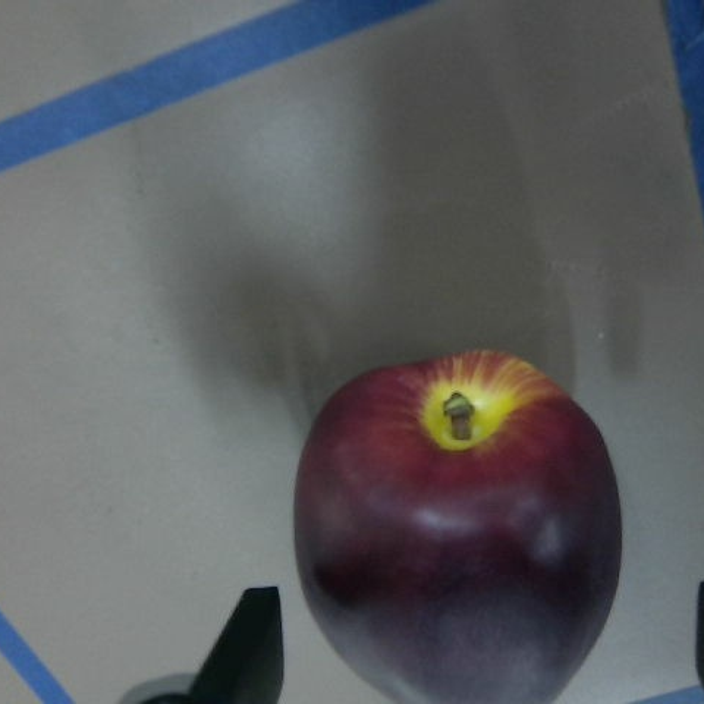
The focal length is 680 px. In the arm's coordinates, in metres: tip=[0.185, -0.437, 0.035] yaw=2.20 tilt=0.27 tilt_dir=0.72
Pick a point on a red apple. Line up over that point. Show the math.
Red apple: pixel (459, 509)
Where the gripper would land: (485, 598)
Gap right in the picture ≈ -0.007 m
Gap up in the picture ≈ 0.037 m
Picture right, in the arm's axes = (cos(yaw), sin(yaw)) = (cos(2.20), sin(2.20)) = (-0.589, 0.808)
Picture up, in the arm's axes = (-sin(yaw), cos(yaw)) = (-0.808, -0.589)
Move = gap right * picture right + gap up * picture up = -0.007 * (-0.589, 0.808) + 0.037 * (-0.808, -0.589) = (-0.026, -0.027) m
Target = tip + move = (0.185, -0.437) + (-0.026, -0.027) = (0.159, -0.464) m
Distance to move = sqrt((-0.026)^2 + (-0.027)^2) = 0.037 m
Lined up to begin with (within 0.02 m)? 0.037 >= 0.02, so no
